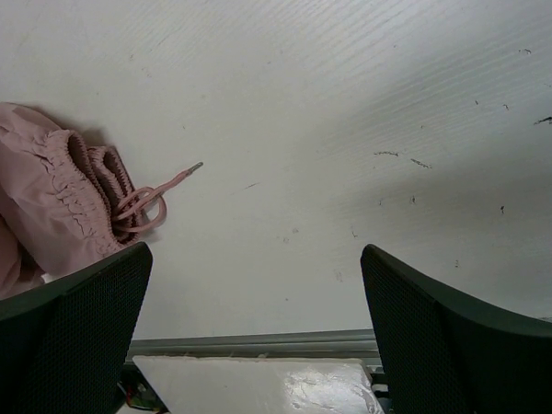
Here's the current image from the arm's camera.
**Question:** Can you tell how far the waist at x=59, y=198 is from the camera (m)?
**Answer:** Estimated at 0.359 m.

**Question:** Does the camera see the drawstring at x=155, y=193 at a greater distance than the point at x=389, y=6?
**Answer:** yes

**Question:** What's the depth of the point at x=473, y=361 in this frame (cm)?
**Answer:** I'd say 6.8 cm.

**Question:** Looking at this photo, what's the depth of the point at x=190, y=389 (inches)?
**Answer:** Roughly 20.4 in.

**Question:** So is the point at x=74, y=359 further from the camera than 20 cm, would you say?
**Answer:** no

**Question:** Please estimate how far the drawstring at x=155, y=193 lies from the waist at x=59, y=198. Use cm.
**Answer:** About 10.0 cm.

